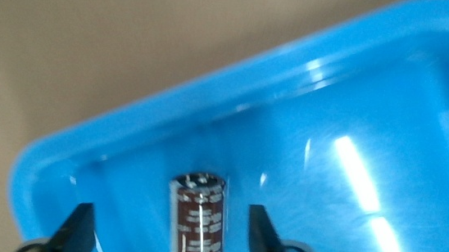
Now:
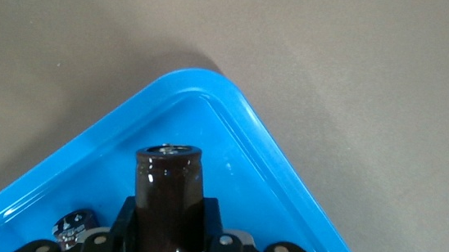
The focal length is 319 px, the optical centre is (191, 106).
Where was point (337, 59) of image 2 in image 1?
out of view
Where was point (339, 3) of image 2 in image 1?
out of view
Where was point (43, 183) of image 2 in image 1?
[191, 109]
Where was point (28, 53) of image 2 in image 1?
out of view
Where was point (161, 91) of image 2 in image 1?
[418, 14]
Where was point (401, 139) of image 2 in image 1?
out of view
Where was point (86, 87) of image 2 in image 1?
[272, 8]
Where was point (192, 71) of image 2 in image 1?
out of view
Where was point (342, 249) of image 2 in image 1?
out of view
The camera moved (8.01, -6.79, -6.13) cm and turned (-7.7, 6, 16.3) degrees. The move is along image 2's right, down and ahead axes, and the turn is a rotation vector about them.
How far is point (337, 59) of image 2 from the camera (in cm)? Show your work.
Match in image 1: out of view, so can't triangulate
Depth by eye ~ 21.1 cm
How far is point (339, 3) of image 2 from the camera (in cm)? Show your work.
Match in image 1: out of view, so can't triangulate
Depth by eye ~ 20.1 cm
